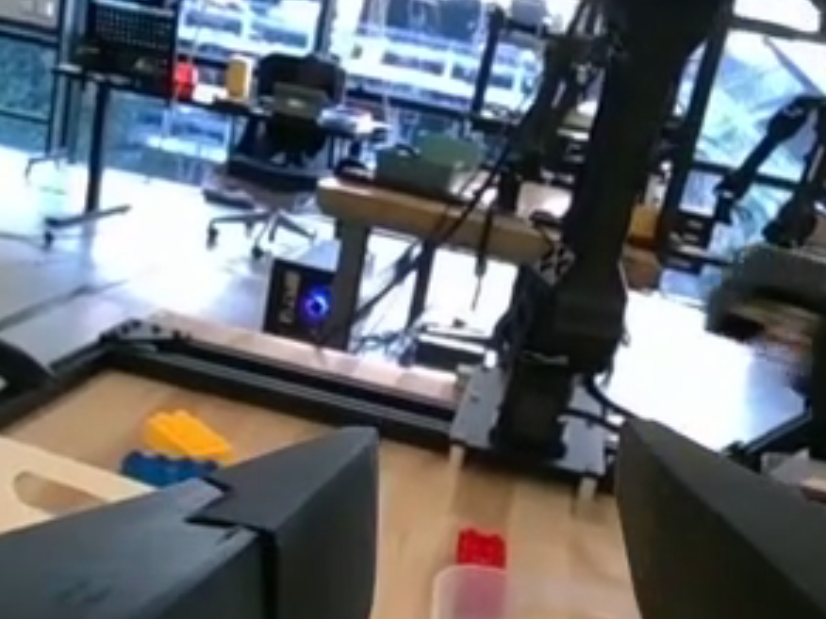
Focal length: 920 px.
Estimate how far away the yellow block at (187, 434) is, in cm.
67.5
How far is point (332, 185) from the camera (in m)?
2.083
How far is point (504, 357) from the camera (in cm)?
76.5
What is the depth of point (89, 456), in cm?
63.3
